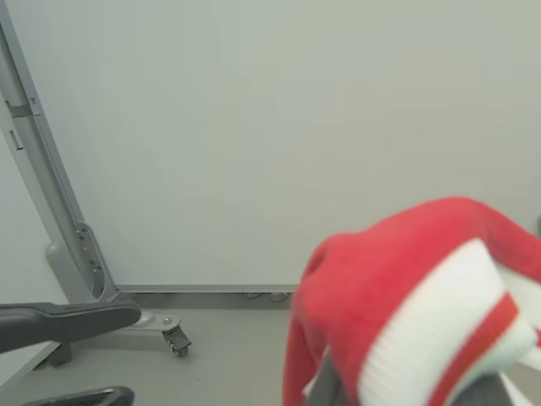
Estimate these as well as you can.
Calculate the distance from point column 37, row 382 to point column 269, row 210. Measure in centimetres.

57.1 cm

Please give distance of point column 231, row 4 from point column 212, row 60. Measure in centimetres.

10.2 cm

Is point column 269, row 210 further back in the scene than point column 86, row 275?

no

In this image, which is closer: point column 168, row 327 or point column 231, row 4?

point column 231, row 4

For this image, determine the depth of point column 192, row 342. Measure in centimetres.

101.3 cm

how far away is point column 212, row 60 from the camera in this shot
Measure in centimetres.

85.0 cm

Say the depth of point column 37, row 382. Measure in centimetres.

102.0 cm

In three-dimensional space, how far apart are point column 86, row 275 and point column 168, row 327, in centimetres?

23.9 cm

